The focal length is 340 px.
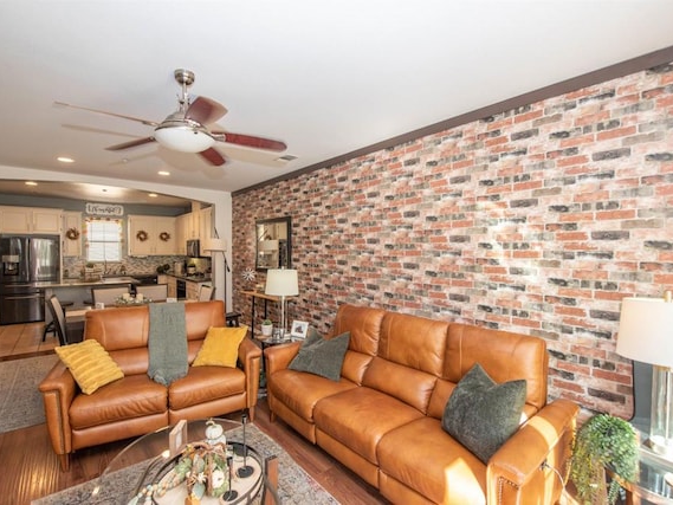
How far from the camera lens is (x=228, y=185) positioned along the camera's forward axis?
6.05m

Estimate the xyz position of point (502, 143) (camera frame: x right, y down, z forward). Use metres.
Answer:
(1.28, -0.84, 2.65)

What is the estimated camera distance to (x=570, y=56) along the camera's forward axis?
2.04 m

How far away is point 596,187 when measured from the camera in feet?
7.20

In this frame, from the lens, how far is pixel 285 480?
7.63 feet

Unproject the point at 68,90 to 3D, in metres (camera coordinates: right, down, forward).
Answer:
(-1.96, -1.18, 2.49)

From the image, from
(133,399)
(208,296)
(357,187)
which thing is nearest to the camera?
(133,399)

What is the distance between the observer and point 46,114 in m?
2.94

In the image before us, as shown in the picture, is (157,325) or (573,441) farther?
(157,325)

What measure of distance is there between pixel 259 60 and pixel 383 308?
8.32 ft

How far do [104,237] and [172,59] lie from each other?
763 centimetres

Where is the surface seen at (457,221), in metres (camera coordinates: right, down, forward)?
(1.04, -0.26, 2.95)

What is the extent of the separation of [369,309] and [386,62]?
6.67 ft

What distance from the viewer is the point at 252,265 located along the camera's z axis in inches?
241

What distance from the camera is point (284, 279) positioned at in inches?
145

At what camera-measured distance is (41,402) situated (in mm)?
3509

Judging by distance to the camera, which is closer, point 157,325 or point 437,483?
point 437,483

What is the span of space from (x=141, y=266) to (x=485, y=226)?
8527 mm

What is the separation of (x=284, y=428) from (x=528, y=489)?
1985mm

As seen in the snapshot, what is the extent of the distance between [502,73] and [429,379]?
2.17m

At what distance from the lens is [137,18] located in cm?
170

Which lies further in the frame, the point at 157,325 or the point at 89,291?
the point at 89,291

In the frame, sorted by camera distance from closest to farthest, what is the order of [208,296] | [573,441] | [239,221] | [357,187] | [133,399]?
[573,441], [133,399], [357,187], [208,296], [239,221]
